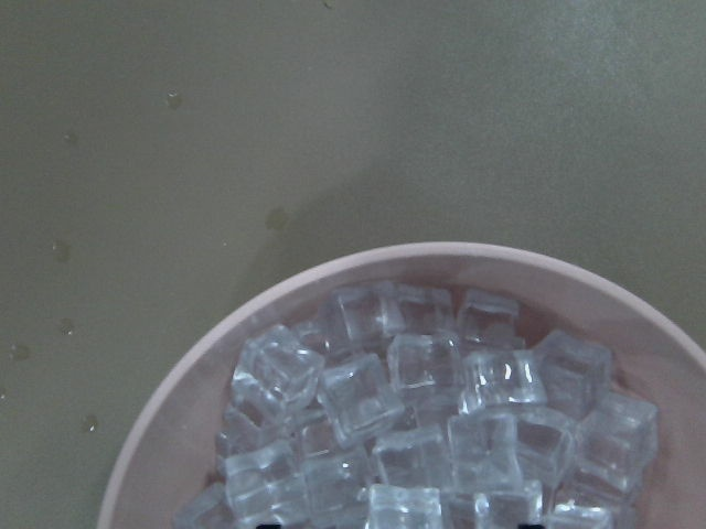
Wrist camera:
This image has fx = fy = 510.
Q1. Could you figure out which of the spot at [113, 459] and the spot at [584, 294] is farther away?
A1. the spot at [113, 459]

